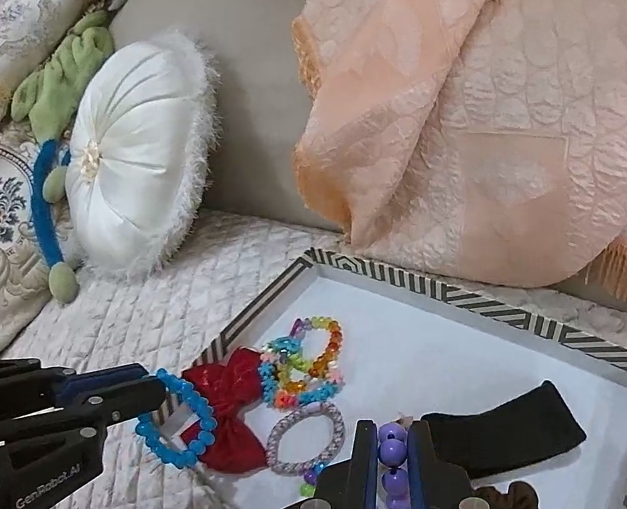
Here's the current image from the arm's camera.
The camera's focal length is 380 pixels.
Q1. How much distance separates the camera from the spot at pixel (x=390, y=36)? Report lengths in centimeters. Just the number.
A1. 28.9

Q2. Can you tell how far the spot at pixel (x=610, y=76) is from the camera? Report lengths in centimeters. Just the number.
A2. 19.1

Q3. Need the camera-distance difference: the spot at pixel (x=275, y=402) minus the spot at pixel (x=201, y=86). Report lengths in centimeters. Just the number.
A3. -18.0

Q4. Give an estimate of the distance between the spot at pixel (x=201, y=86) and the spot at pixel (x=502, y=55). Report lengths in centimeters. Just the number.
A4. 36.2

